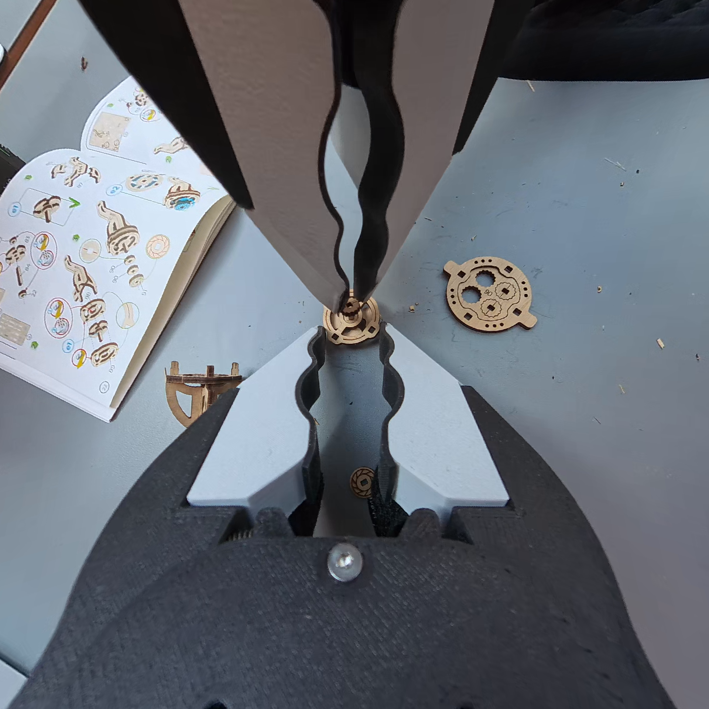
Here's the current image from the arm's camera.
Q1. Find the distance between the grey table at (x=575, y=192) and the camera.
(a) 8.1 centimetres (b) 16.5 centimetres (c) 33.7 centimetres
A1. (b)

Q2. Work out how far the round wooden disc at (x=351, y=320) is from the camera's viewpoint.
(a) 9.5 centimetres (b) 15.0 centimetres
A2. (b)

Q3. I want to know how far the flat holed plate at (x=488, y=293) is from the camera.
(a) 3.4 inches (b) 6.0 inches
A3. (b)

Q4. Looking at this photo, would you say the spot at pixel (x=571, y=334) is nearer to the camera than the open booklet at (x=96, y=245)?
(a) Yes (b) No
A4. (a)

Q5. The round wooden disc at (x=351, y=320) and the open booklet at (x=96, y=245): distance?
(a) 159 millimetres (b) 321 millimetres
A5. (a)

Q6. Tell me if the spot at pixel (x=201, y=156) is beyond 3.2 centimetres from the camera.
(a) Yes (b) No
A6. (a)

